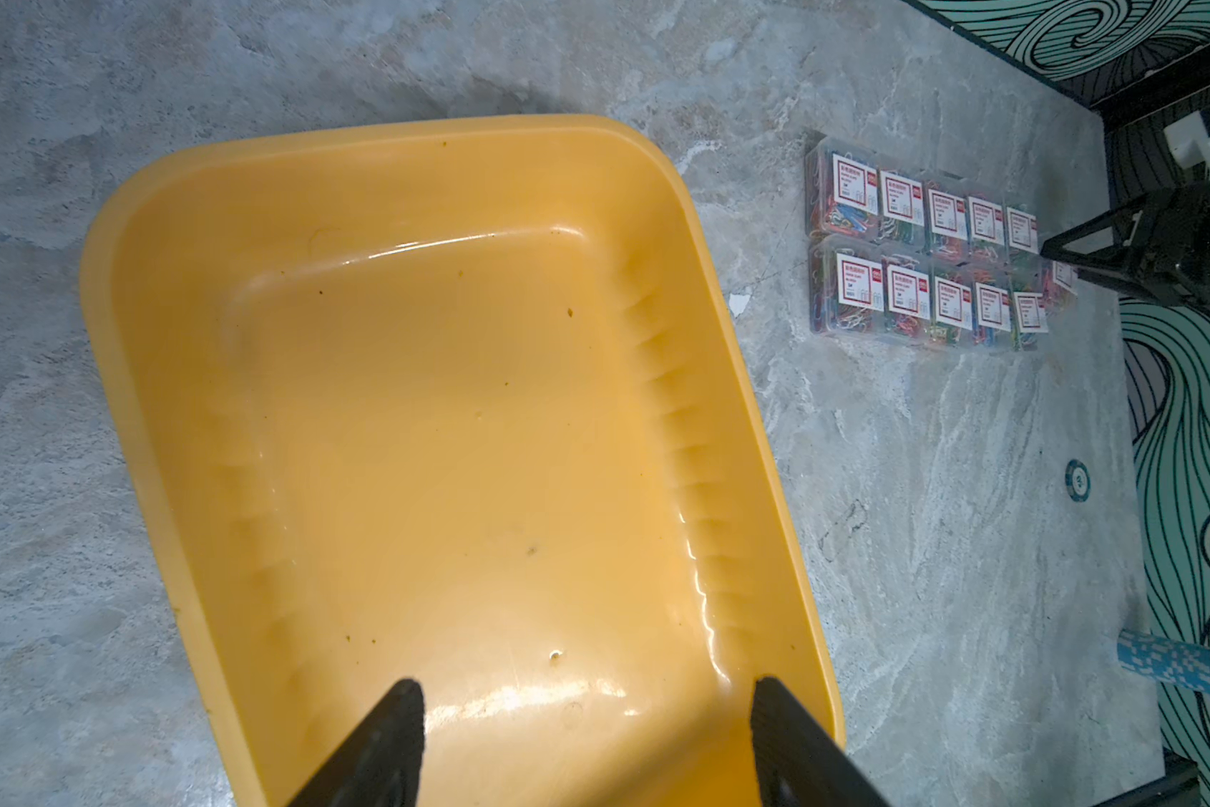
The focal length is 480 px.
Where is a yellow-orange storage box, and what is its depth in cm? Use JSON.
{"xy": [426, 432], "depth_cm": 25.6}
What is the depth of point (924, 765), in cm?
36.7
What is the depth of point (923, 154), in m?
0.438
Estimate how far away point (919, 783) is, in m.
0.363
